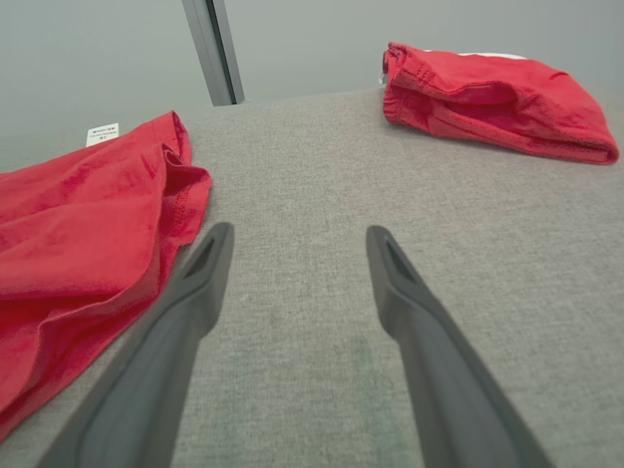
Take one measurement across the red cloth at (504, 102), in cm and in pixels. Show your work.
Actual span: about 14.0 cm
Edge pixels: (386, 85), (604, 117)
Span in pixels = sqrt((604 - 386)^2 + (117 - 85)^2) = 220 px
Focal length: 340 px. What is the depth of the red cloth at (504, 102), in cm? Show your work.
Depth = focal length * actual span / span in pixels = 340 * 14.0 / 220 = 21.6 cm
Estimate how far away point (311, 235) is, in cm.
18.1
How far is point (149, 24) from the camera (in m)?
0.55
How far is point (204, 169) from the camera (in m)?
0.23
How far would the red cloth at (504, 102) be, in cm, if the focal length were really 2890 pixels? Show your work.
Depth = focal length * actual span / span in pixels = 2890 * 14.0 / 220 = 183.9 cm
